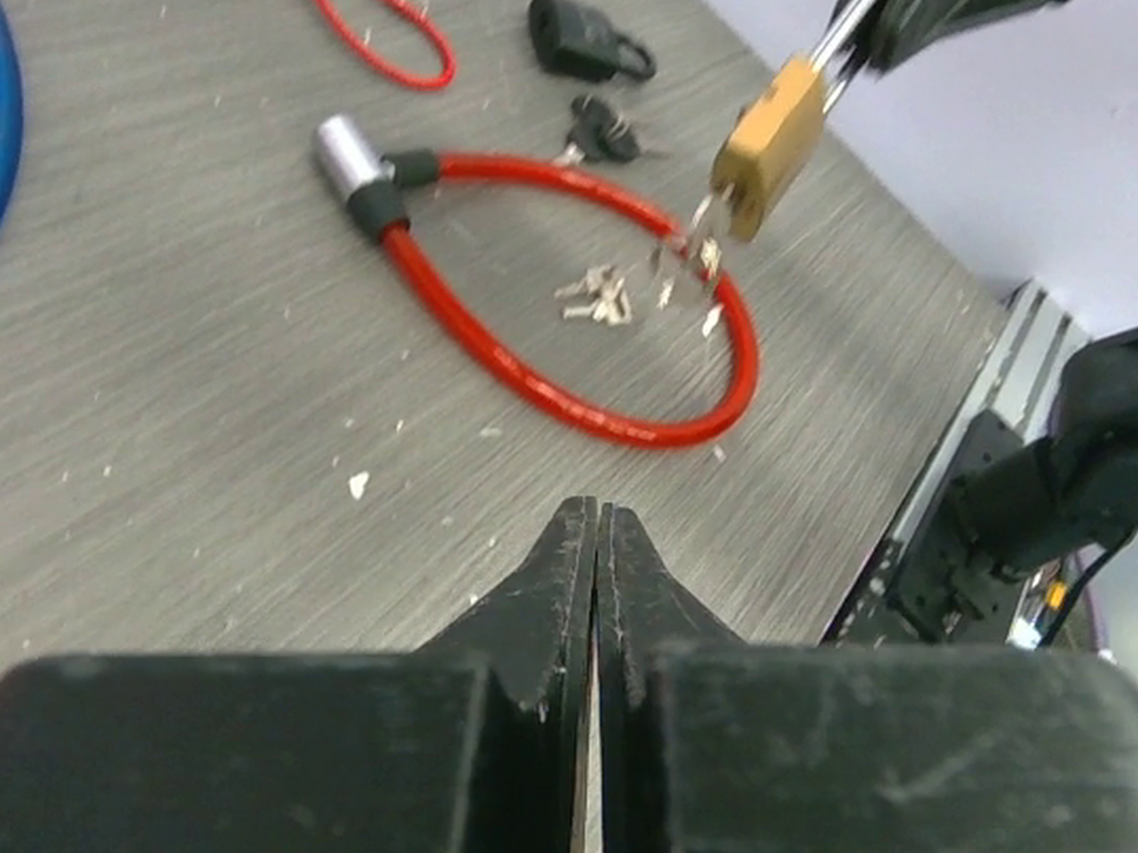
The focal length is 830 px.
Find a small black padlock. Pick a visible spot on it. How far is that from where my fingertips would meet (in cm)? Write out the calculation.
Where the fingertips would meet: pixel (591, 518), depth ≈ 14.9 cm
Small black padlock: pixel (577, 45), depth ≈ 50.4 cm
Ahead = object depth - fingertip depth = 50.4 - 14.9 = 35.5 cm
Right of the fingertips ≈ -1.4 cm
Down from the fingertips ≈ -24.8 cm
Distance = √(ahead² + right² + down²) = √(35.5² + (-1.4)² + (-24.8)²) = 43.3 cm
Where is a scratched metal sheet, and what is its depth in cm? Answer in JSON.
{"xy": [178, 355], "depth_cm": 31.2}
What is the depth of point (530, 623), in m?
0.09
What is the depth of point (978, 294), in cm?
64.6
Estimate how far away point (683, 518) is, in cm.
39.1
